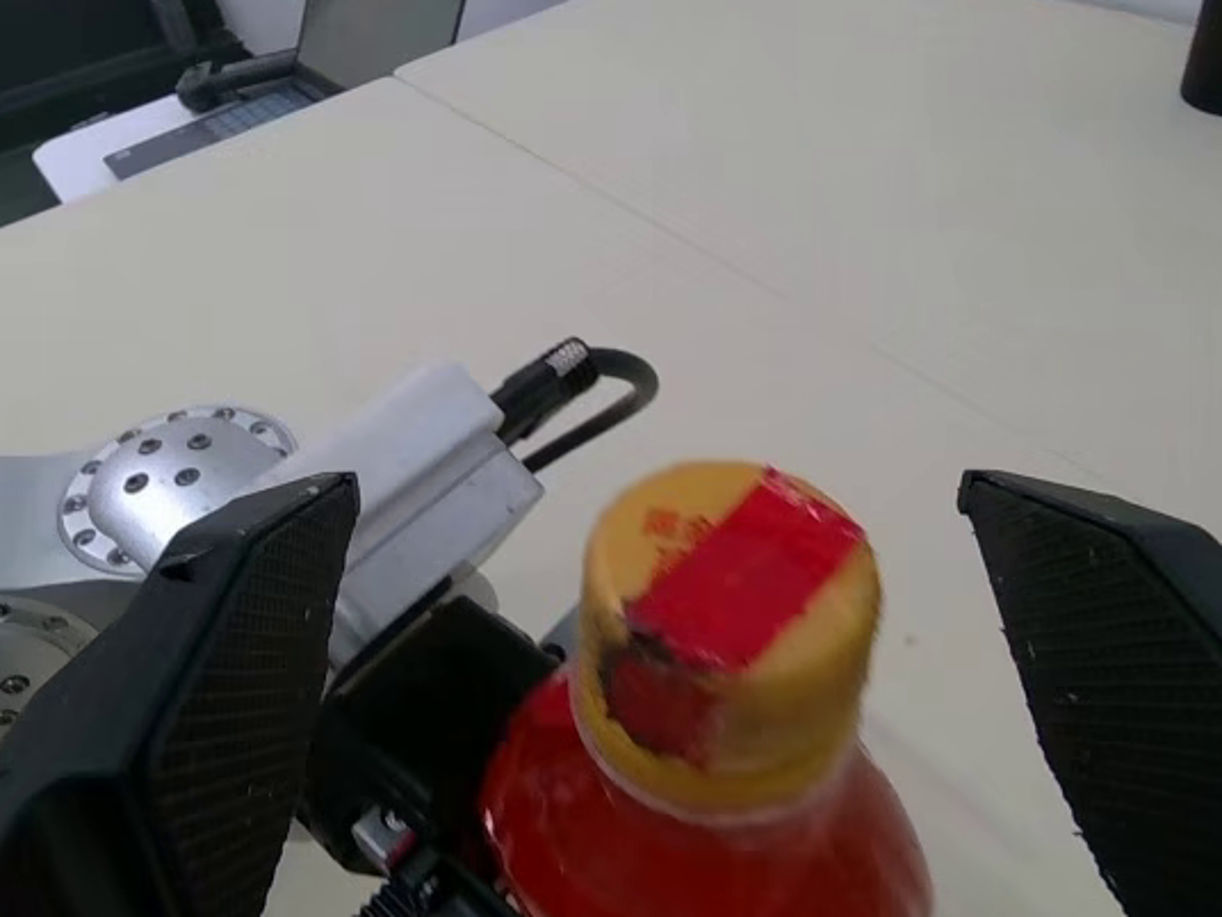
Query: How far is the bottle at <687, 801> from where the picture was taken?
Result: Looks like 8.3 cm.
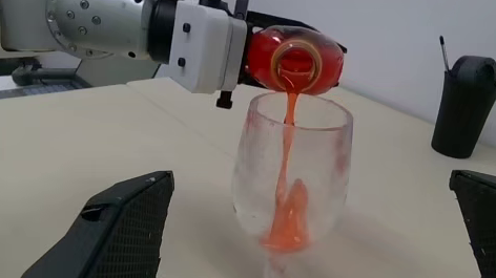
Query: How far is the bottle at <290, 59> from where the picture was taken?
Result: Looks like 24.6 cm.
